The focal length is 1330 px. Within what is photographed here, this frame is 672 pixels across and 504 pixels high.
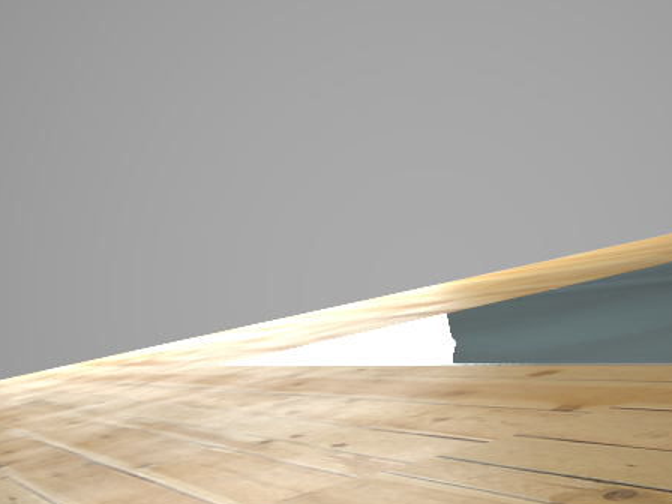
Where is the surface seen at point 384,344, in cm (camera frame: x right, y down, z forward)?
(12, 23, 327)

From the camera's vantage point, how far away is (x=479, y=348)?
8.51 ft

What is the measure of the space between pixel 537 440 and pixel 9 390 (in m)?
3.83

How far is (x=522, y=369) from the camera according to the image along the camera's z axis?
2065 mm

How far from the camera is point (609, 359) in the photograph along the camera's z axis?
195cm

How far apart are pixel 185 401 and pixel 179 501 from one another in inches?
53.1

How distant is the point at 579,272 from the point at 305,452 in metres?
3.49

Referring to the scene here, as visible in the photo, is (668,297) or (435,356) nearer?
(435,356)

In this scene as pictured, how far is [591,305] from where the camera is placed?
3136 mm

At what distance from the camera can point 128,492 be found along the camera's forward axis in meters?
1.63

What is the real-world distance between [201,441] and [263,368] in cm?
132

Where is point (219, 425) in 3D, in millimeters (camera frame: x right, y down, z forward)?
(-188, 282, 2189)

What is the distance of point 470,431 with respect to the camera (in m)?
1.54

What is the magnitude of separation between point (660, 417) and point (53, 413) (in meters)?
2.19

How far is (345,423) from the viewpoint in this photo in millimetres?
1855

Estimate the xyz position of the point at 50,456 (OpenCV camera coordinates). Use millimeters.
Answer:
(-473, 340, 2256)

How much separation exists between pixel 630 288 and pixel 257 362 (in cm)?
102

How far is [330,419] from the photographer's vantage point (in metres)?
1.95

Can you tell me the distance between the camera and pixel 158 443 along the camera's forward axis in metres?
2.11
